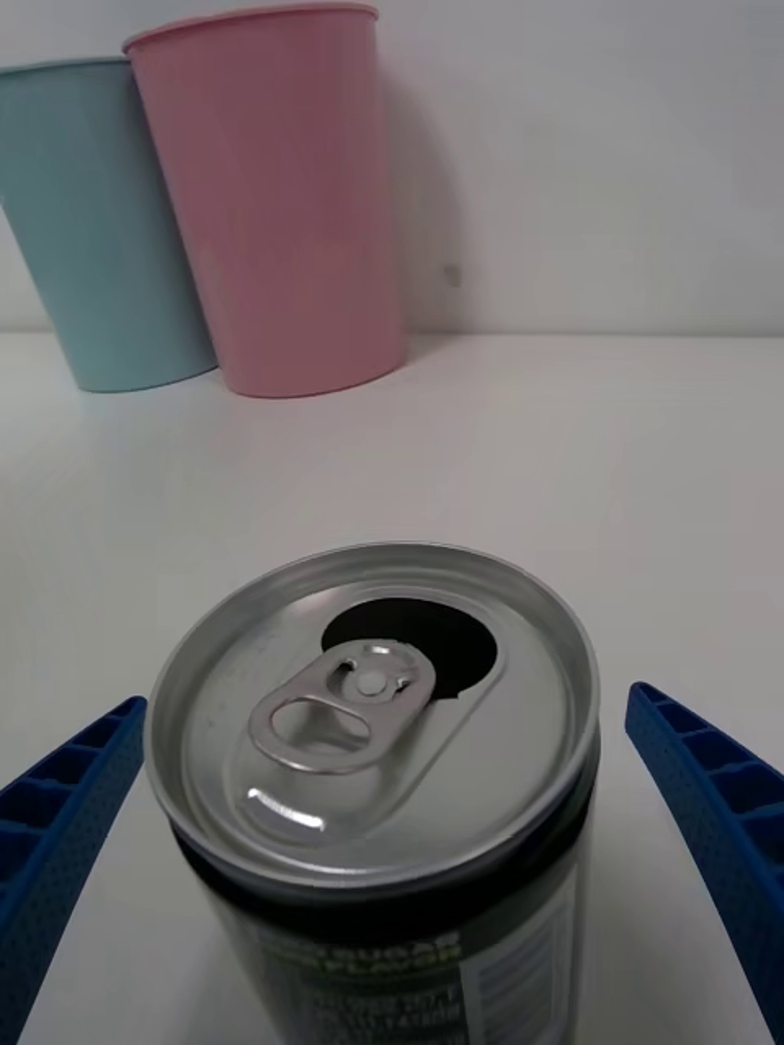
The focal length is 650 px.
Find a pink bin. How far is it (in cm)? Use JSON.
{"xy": [273, 160], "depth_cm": 38.0}
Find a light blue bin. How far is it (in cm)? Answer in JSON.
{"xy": [82, 186], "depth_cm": 44.2}
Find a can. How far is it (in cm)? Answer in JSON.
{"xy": [376, 792], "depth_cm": 6.4}
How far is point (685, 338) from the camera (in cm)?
46.5
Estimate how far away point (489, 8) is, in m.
0.419
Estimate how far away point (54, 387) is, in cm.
56.4
